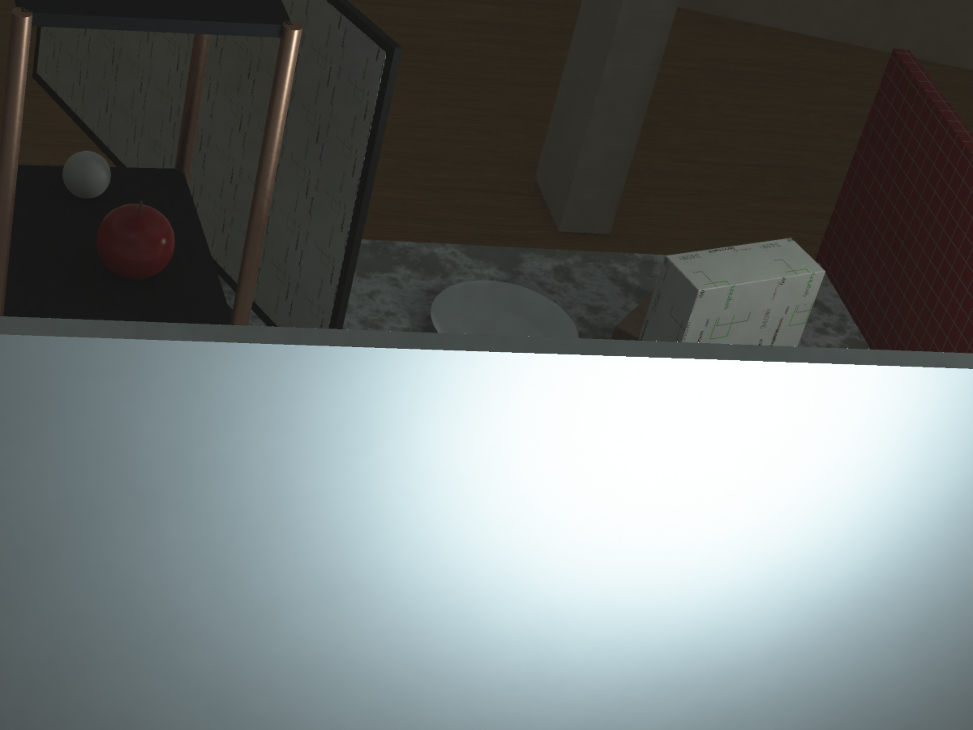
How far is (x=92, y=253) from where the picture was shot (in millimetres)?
1696

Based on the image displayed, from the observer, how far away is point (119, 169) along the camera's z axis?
180.4cm

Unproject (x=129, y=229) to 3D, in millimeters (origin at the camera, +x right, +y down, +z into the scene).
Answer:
(-282, -106, 1643)

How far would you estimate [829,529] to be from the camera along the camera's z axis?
5.433ft

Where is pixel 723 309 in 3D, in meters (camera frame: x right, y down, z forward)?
(0.232, -0.054, 2.041)

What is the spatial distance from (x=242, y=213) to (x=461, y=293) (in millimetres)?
395

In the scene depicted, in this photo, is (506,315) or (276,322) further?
(506,315)

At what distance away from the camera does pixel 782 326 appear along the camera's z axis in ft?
6.906

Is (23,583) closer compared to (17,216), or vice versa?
(23,583)

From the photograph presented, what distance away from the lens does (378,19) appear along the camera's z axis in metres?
4.287

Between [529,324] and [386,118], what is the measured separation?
57.4 cm

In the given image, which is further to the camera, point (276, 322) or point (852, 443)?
point (276, 322)

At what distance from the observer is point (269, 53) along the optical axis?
71.94 inches

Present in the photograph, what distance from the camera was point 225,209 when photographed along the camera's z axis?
1.947 meters

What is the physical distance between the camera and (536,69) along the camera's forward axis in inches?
167.78

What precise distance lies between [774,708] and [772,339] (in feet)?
1.512

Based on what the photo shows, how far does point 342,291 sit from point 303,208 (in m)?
0.084
